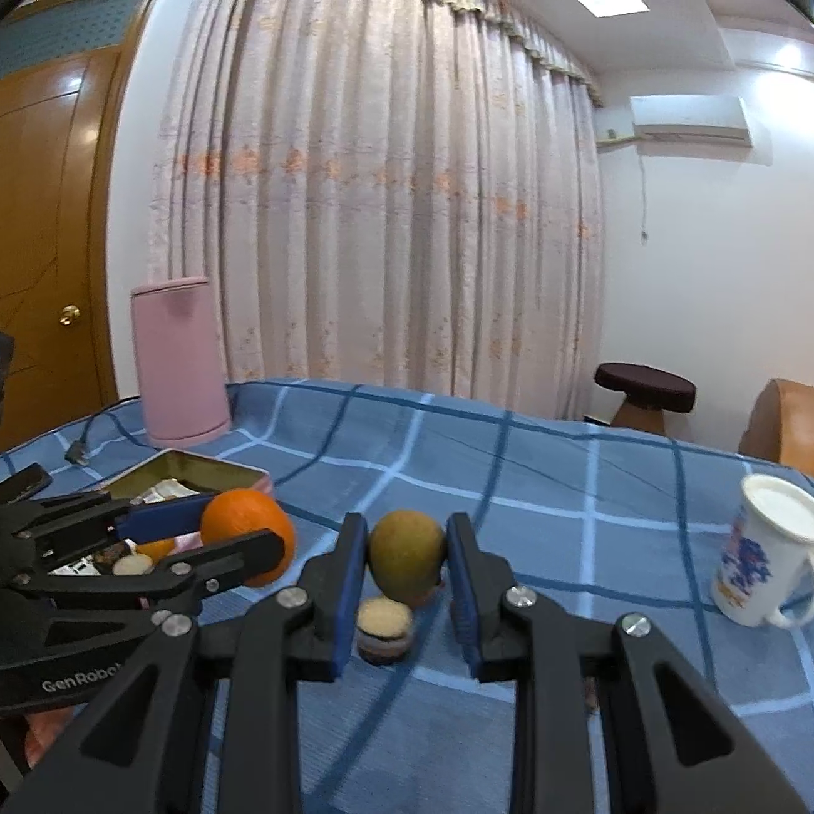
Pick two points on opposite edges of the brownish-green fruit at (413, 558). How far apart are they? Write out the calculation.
Physical size ≈ 2.1 cm
Edge pixels: (369, 548), (441, 565)
Apparent size = sqrt((441 - 369)^2 + (565 - 548)^2) = 74 px
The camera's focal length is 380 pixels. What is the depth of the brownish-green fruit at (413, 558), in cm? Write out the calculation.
Depth = focal length * physical size / apparent size = 380 * 2.1 / 74 = 10.8 cm
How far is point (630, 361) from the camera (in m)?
2.20
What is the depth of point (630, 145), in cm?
167.9
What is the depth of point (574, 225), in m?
1.87
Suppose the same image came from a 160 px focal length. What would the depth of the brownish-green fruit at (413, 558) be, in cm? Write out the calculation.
Depth = focal length * physical size / apparent size = 160 * 2.1 / 74 = 4.5 cm
